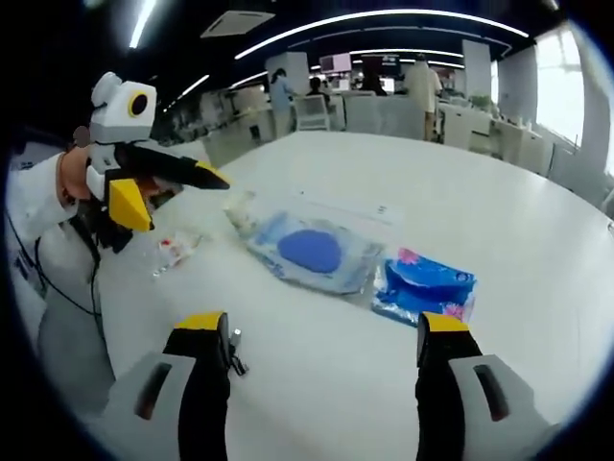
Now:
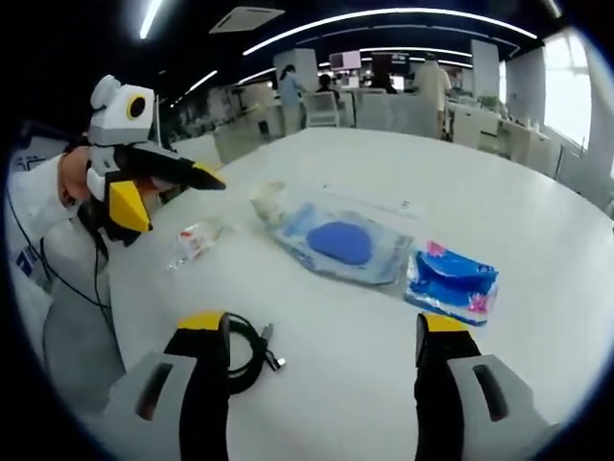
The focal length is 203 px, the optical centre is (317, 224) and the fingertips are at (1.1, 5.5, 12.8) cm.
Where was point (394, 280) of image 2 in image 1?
[360, 290]
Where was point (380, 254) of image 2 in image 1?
[348, 262]
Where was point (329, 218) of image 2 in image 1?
[301, 226]
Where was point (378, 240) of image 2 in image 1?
[347, 248]
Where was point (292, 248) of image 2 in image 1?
[263, 256]
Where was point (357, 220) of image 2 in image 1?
[328, 228]
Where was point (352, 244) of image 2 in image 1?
[321, 252]
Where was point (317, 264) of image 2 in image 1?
[285, 272]
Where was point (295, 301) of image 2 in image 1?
[264, 308]
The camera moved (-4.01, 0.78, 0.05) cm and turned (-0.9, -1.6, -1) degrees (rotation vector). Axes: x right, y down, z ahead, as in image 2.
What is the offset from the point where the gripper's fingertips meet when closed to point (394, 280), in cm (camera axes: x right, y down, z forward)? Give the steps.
Same point in image 1: (360, 290)
Lens distortion: too large to triangulate
Depth: about 23.7 cm
Right of the camera: about 9.7 cm
Down from the camera: about 7.1 cm
Offset = (right, down, depth) - fingertips = (9.7, 7.1, 23.7) - (1.1, 5.5, 12.8) = (8.6, 1.6, 10.9) cm
Between the fingers? no
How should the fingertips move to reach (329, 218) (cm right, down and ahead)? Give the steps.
Same point in image 1: (301, 226)
Lens distortion: small
Corrected for the turn = (301, 226) rotated by (0.9, 1.6, 1) degrees = (307, 223)
Parallax in x = 307 - 329 = -22 px
Pixels from centre = 307 - 317 = -10 px
Depth = (focal length * move right - pixels from centre * move ahead) / parallax = (203 * (-4.01) - (-10) * 0.05) / (-22) = (-814.03 - (-0.5)) / (-22) = -813.53 / (-22) = 37.0 cm
Right of the camera = (x - centre x) * depth / focal length = (329 - 317) * 37.0 / 203 = 2.2 cm
Down from the camera = (y - centre y) * depth / focal length = (218 - 224) * 37.0 / 203 = -1.1 cm
Offset = (right, down, depth) - fingertips = (2.2, -1.1, 37.0) - (1.1, 5.5, 12.8) = (1.1, -6.6, 24.2) cm
Between the fingers? no
